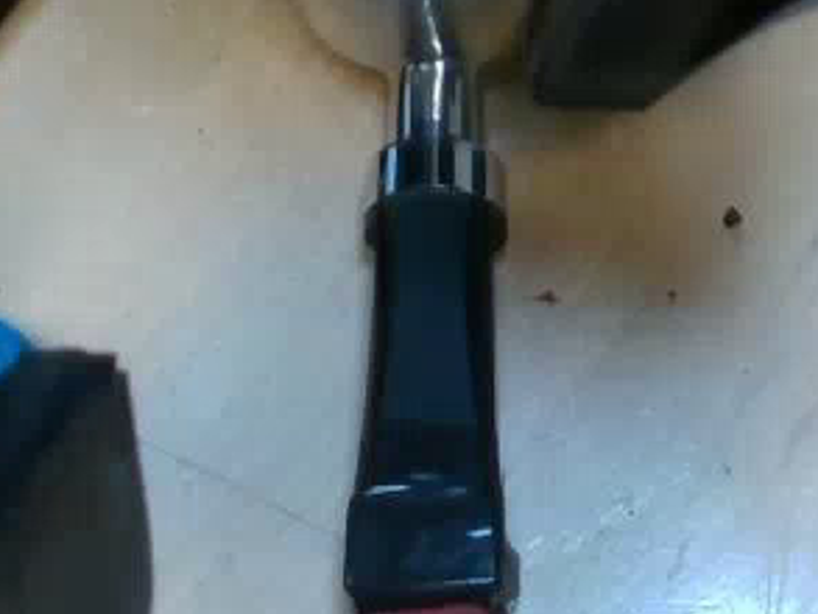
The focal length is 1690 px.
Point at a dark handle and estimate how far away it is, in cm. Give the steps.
Location: (428, 506)
Opposite edges: (429, 191), (429, 607)
Size in the image = 607 - 191 = 416 px
Actual size ≈ 7.1 cm
Depth = focal length × actual size / size in the image = 1690 × 7.1 / 416 = 28.8 cm
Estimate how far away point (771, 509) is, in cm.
29.7
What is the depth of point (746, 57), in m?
0.338
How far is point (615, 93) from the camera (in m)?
0.260
